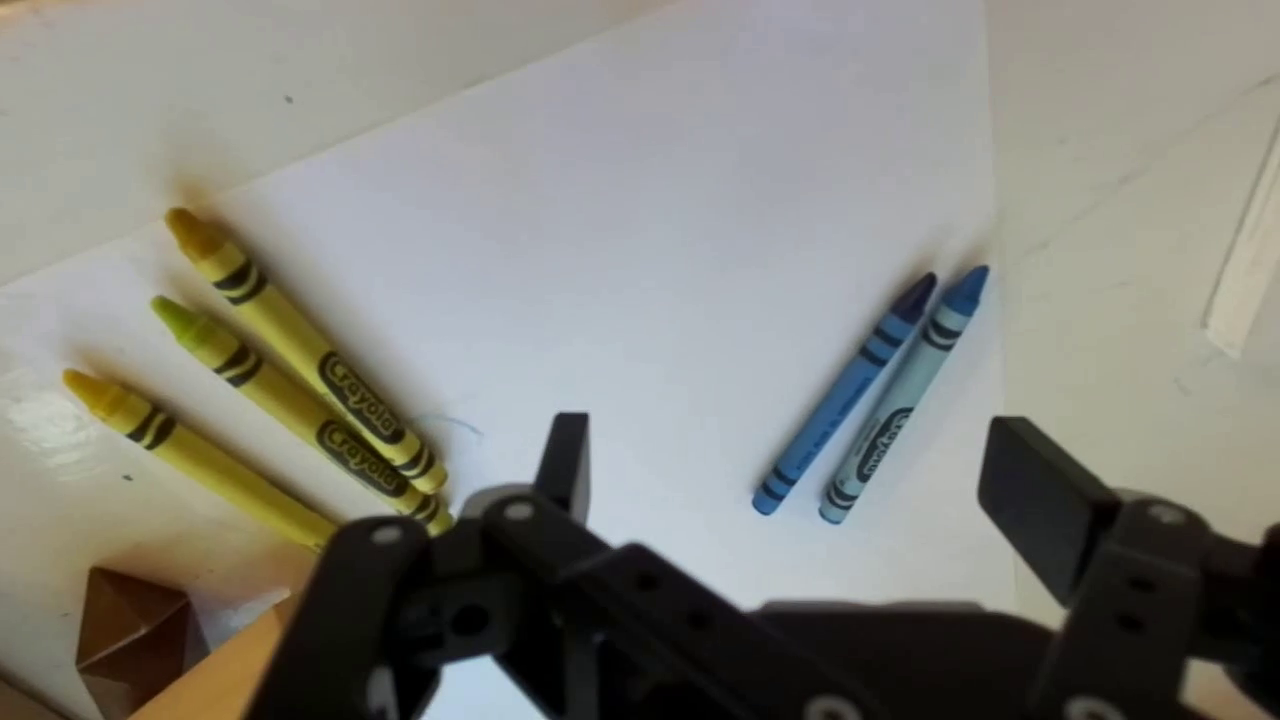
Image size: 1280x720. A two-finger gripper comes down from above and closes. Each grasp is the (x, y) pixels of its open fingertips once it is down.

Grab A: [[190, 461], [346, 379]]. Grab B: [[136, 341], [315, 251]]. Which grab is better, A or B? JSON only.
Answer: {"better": "B", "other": "finger_hits_object"}

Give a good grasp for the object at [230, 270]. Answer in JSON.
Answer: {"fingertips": [[237, 425], [393, 343]]}

